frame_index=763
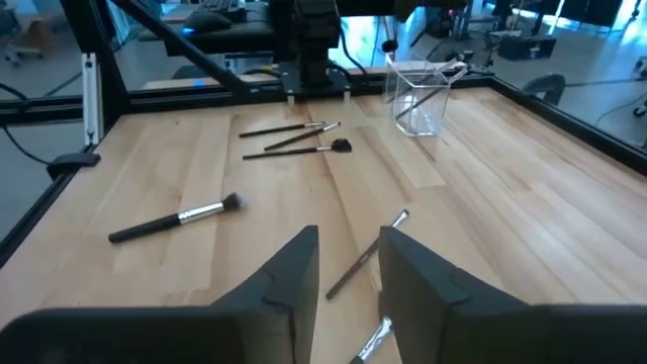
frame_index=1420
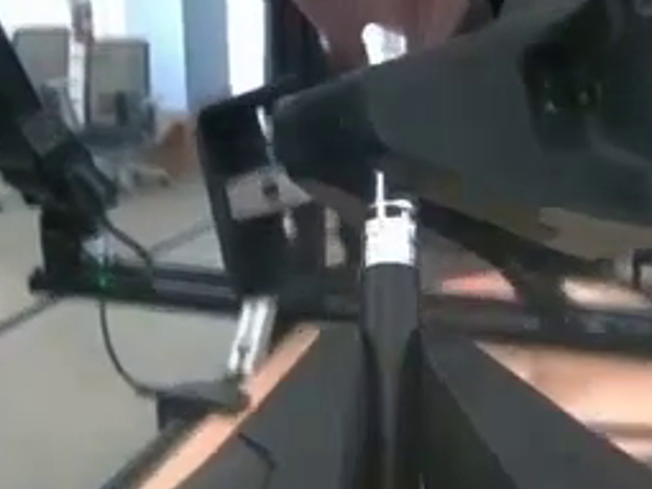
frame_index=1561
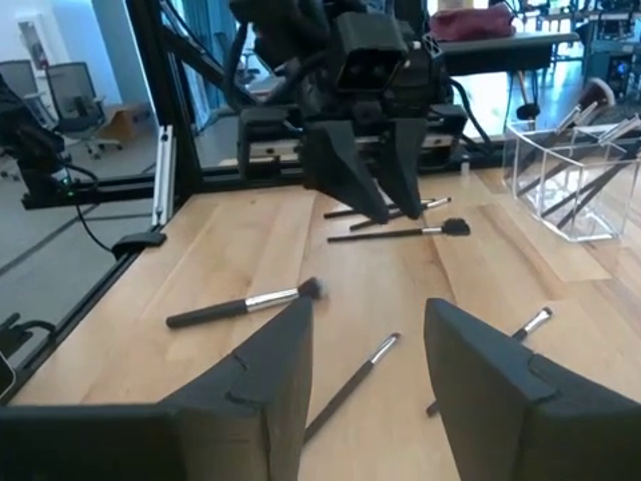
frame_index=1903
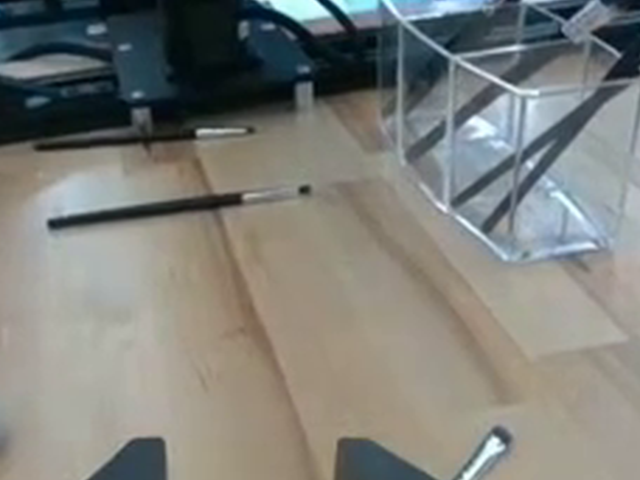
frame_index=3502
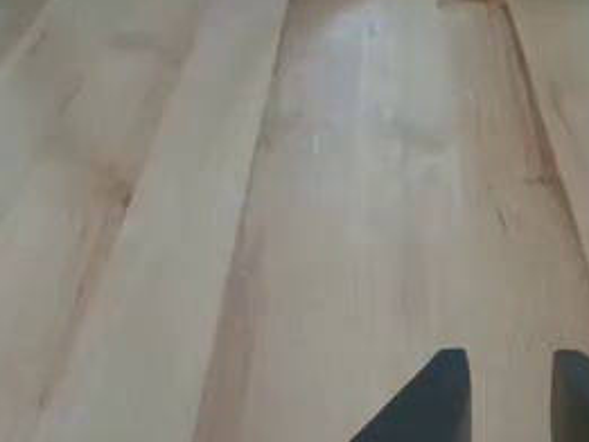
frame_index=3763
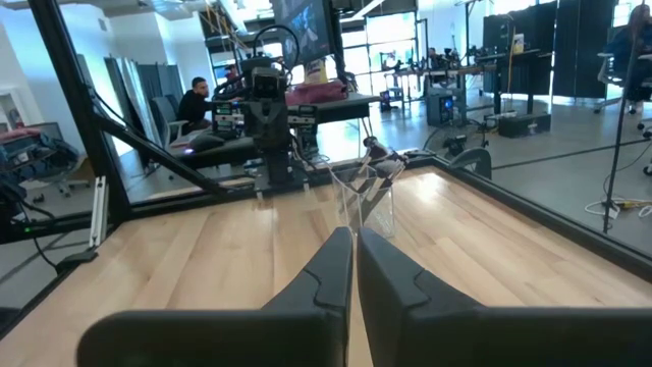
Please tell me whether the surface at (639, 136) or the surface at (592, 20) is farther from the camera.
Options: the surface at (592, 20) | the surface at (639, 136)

the surface at (592, 20)

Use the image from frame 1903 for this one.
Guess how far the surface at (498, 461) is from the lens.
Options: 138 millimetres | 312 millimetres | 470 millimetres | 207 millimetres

312 millimetres

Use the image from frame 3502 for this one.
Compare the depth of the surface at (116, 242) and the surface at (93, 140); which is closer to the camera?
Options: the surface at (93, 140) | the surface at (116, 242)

the surface at (116, 242)

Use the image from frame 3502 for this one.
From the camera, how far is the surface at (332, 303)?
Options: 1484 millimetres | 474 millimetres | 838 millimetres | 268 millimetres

268 millimetres

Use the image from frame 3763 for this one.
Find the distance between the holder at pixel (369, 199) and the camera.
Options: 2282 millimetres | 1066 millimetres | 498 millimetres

498 millimetres

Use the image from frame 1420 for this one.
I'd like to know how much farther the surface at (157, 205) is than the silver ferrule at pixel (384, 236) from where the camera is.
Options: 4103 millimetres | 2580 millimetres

4103 millimetres

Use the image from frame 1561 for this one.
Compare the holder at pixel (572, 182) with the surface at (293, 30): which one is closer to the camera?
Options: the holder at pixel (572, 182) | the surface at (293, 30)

the surface at (293, 30)

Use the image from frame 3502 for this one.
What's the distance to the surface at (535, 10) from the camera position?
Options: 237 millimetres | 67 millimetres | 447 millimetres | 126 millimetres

447 millimetres

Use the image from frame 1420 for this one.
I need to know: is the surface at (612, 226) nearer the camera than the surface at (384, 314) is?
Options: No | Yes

No

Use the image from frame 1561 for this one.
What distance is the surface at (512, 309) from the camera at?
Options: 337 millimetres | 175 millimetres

337 millimetres

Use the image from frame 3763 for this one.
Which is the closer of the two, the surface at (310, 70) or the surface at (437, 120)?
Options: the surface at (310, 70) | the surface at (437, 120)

the surface at (310, 70)

